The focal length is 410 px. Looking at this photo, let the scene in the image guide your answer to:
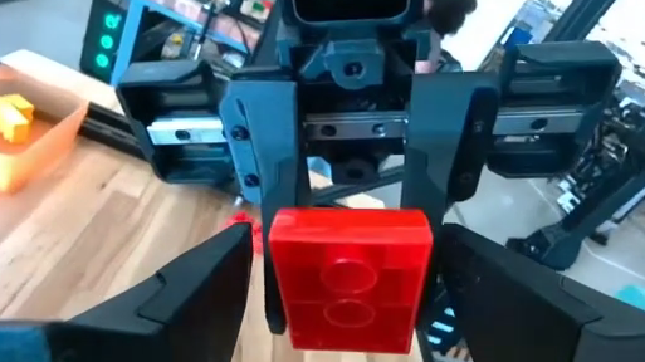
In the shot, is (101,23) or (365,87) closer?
(365,87)

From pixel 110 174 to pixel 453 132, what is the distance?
0.551 metres

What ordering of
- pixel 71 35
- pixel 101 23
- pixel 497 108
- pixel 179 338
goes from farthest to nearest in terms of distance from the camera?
pixel 71 35 > pixel 101 23 > pixel 497 108 > pixel 179 338

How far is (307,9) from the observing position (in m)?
0.151

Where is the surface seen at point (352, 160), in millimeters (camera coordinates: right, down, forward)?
(13, -9, 174)

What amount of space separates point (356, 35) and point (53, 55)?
111.18 inches

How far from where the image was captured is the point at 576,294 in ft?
0.229

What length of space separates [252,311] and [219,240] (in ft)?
1.452

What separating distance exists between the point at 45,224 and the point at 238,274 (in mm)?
479

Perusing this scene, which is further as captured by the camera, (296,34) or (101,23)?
(101,23)

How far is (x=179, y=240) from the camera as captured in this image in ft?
1.768

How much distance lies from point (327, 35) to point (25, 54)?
0.721m

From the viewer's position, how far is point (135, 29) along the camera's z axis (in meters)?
1.500

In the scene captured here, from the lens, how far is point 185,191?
623 millimetres

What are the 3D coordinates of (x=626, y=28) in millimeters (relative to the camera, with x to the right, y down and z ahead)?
(3111, -1565, 4148)

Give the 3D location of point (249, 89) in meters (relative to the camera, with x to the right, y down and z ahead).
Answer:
(-0.026, -0.032, 0.141)

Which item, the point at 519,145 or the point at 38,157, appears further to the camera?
the point at 38,157

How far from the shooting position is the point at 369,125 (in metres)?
0.166

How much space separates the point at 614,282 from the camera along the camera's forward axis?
2947 millimetres

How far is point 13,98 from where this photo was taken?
554 mm

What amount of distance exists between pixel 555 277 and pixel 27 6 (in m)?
3.552

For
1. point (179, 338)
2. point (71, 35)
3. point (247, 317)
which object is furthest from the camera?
point (71, 35)

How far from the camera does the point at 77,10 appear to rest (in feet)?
9.826
